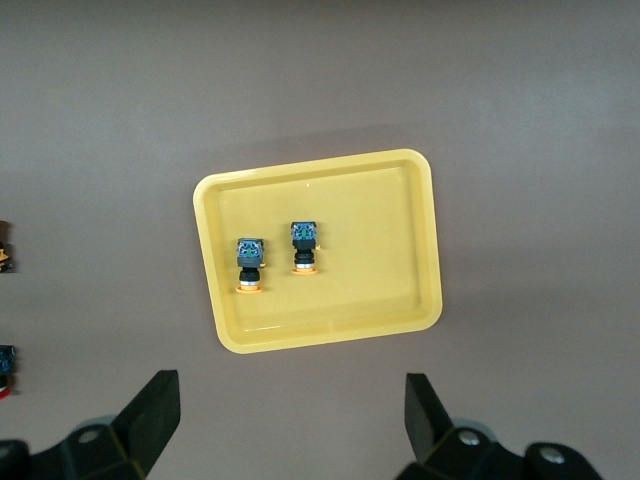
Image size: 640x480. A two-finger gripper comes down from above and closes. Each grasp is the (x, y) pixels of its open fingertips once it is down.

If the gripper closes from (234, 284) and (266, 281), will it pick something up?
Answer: Yes

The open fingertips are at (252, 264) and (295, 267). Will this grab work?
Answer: No

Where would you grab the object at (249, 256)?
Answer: [[233, 263], [272, 264]]

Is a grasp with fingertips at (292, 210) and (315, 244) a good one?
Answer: No

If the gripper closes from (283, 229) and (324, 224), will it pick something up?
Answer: Yes

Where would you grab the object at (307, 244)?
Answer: [[286, 246], [326, 245]]

